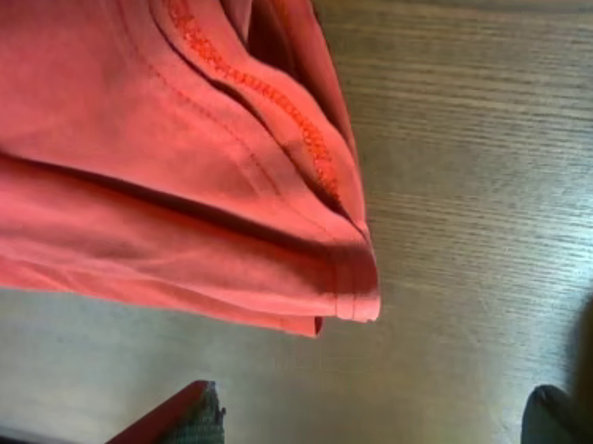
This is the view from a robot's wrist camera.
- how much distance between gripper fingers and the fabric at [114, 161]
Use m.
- Close to 0.115 m.
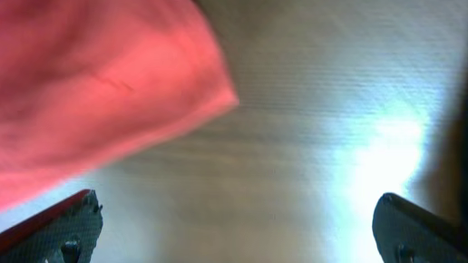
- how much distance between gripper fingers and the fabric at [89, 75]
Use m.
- Close to 0.115 m.
